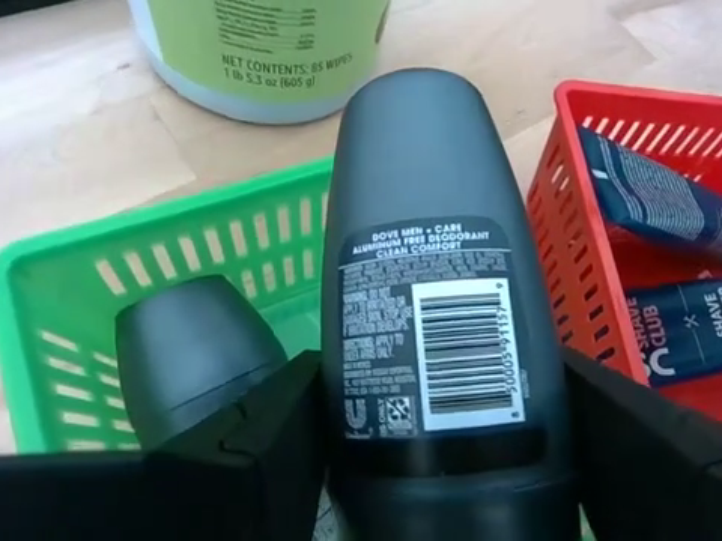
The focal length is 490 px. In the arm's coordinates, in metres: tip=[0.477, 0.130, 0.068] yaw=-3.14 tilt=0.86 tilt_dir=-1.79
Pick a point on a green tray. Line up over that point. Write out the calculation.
Green tray: at (50, 286)
Going straight down, the gripper lands at: (443, 359)
Offset right in the picture ≈ -0.093 m
Offset up in the picture ≈ 0.019 m
Picture right, in the arm's axes = (cos(yaw), sin(yaw)) = (cos(-3.14), sin(-3.14)) = (-1.000, -0.002)
Picture up, in the arm's axes = (-sin(yaw), cos(yaw)) = (0.002, -1.000)
Move = offset right × picture right + offset up × picture up = -0.093 × (-1.000, -0.002) + 0.019 × (0.002, -1.000) = (0.093, -0.019) m
Target = tip + move = (0.477, 0.130) + (0.093, -0.019) = (0.570, 0.111) m
Distance to move = √(0.093² + (-0.019)²) = 0.095 m
Already lined up (within 0.02 m)? 0.095 ≥ 0.02, so no
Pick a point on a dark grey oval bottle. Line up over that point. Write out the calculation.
Dark grey oval bottle: at (439, 286)
Going straight down, the gripper lands at: (443, 359)
Offset right in the picture ≈ -0.011 m
Offset up in the picture ≈ 0.003 m
Picture right, in the arm's axes = (cos(yaw), sin(yaw)) = (cos(-3.14), sin(-3.14)) = (-1.000, -0.002)
Picture up, in the arm's axes = (-sin(yaw), cos(yaw)) = (0.002, -1.000)
Move = offset right × picture right + offset up × picture up = -0.011 × (-1.000, -0.002) + 0.003 × (0.002, -1.000) = (0.011, -0.003) m
Target = tip + move = (0.477, 0.130) + (0.011, -0.003) = (0.488, 0.127) m
Distance to move = √(0.011² + (-0.003)²) = 0.011 m
Already lined up (within 0.02 m)? 0.011 < 0.02, so yes
